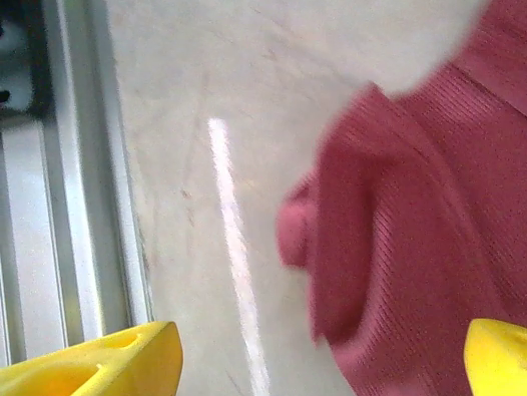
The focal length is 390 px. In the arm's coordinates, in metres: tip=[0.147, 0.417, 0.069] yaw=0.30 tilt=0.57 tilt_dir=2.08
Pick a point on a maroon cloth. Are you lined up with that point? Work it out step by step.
Maroon cloth: pixel (501, 172)
Spot straight below the gripper: (338, 308)
Error right in the image ≈ 0.059 m
Error up in the image ≈ 0.047 m
Image right, in the arm's axes = (cos(yaw), sin(yaw)) = (cos(0.30), sin(0.30)) = (0.955, 0.296)
Image up, in the arm's axes = (-sin(yaw), cos(yaw)) = (-0.296, 0.955)
Move = error right · image right + error up · image up = 0.059 · (0.955, 0.296) + 0.047 · (-0.296, 0.955) = (0.042, 0.062) m
Target = tip + move = (0.147, 0.417) + (0.042, 0.062) = (0.189, 0.479) m
Length of the move = √(0.042² + 0.062²) = 0.075 m
Lined up (within 0.02 m)? 0.075 ≥ 0.02, so no
